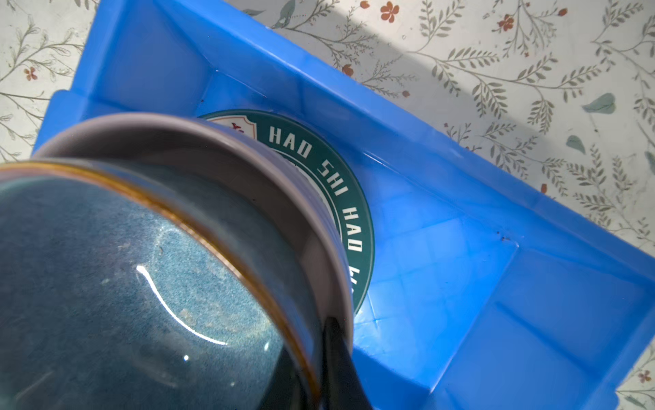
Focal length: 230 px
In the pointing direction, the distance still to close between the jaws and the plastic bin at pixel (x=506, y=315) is 7.9 cm.
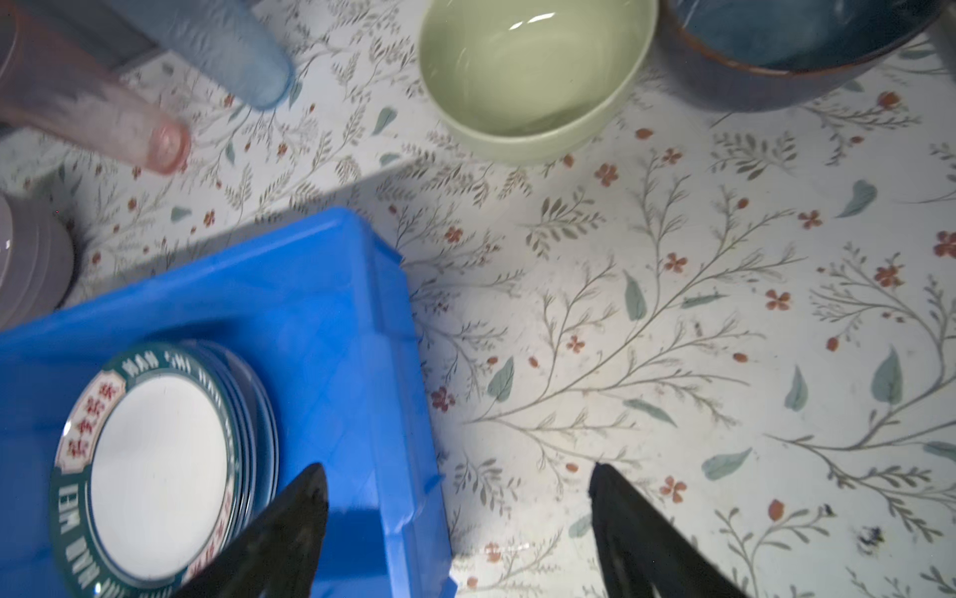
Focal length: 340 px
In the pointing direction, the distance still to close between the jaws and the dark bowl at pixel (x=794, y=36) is 22.0 cm.
